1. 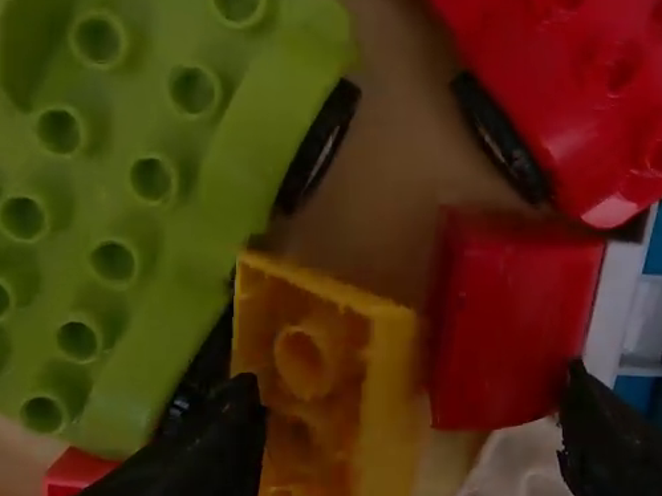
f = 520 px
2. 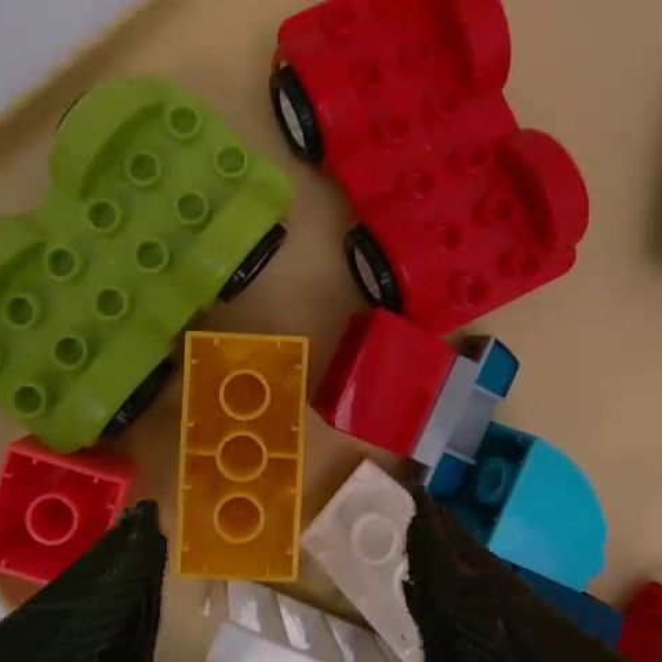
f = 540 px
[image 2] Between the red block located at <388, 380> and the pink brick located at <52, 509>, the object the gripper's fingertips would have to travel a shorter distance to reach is the red block.
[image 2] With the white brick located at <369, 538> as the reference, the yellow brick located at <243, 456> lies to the left in the picture.
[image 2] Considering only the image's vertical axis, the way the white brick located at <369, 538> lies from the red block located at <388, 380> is down.
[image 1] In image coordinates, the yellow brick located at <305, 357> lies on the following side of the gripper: left.
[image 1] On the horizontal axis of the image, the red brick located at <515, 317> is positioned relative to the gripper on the right.
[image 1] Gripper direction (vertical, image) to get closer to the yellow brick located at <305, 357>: up.
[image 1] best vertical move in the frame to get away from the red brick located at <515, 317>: down
